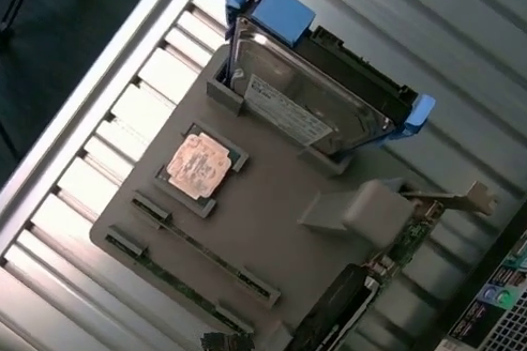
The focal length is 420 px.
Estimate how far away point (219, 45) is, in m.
0.367
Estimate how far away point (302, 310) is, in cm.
35.5
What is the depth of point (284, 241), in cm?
35.8
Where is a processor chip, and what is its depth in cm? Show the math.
Location: (197, 169)
Edge pixels: (182, 190), (216, 141)
Apparent size = √((216 − 182)² + (190 − 141)²) = 60 px
Real size ≈ 4.9 cm
Distance = focal length × real size / apparent size = 420 × 4.9 / 60 = 34.3 cm
